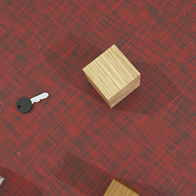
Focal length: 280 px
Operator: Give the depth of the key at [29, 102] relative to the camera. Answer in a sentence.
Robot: Along the camera's viewing axis, the key at [29, 102] is 33.8 cm out.
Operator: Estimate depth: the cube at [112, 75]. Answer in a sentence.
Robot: The distance from the camera to the cube at [112, 75] is 29.2 cm.
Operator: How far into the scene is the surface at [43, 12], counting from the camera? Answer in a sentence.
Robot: Measured from the camera, the surface at [43, 12] is 36.7 cm away.
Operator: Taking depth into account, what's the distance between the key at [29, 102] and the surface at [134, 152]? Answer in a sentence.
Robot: distance from the key at [29, 102] to the surface at [134, 152] is roughly 13.5 cm
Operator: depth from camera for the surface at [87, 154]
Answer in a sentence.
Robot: The camera sees the surface at [87, 154] at a depth of 31.9 cm.
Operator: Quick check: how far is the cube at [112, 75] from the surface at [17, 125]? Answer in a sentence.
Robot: As the crow flies, the cube at [112, 75] to the surface at [17, 125] is 13.0 cm.
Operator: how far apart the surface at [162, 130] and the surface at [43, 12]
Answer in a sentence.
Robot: The surface at [162, 130] and the surface at [43, 12] sit about 20.9 cm from each other.
